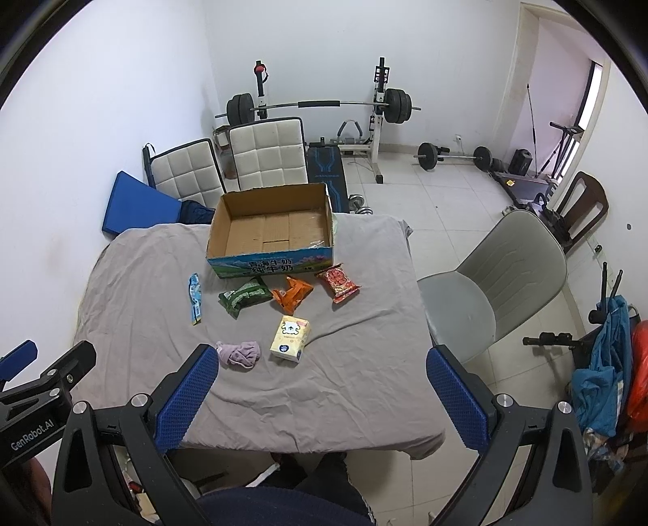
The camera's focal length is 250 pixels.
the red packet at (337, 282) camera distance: 63 cm
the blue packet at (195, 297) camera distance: 63 cm
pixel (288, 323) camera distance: 56 cm
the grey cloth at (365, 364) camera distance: 54 cm
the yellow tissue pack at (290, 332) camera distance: 54 cm
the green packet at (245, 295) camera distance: 61 cm
